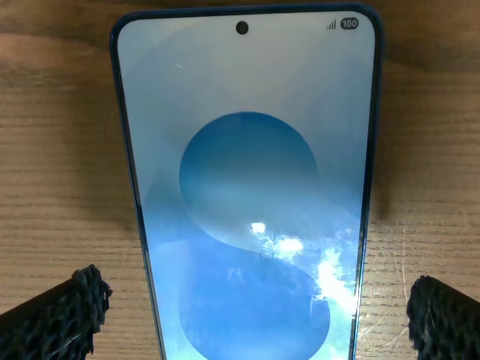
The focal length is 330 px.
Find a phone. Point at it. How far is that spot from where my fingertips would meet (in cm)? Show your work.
Where the fingertips would meet: at (253, 295), depth ≈ 9.5 cm
Phone: at (248, 81), depth ≈ 9.1 cm
Ahead = object depth - fingertip depth = 9.1 - 9.5 = -0.4 cm
Right of the fingertips ≈ -0.1 cm
Down from the fingertips ≈ -6.1 cm
Total distance = √(ahead² + right² + down²) = √((-0.4)² + (-0.1)² + (-6.1)²) = 6.1 cm
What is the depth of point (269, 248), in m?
0.11
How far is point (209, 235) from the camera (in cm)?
10.9
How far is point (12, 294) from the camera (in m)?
0.13
